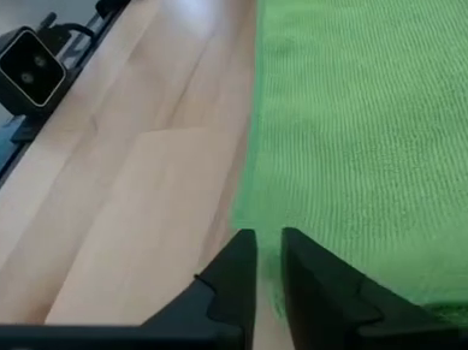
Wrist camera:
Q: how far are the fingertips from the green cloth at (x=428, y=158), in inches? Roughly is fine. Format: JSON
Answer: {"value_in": 4}
